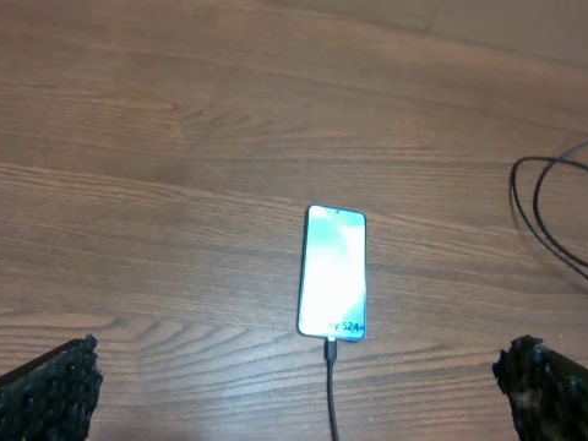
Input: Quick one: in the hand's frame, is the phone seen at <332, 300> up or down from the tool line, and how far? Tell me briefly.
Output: Move the gripper 207 mm down.
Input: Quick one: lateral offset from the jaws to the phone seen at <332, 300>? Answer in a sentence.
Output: Taken left-right from the claw, the phone seen at <332, 300> is located 49 mm right.
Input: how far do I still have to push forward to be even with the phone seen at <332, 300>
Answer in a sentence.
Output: Moving straight along its axis, the tool tip reaches the level of the phone seen at <332, 300> after 295 mm.
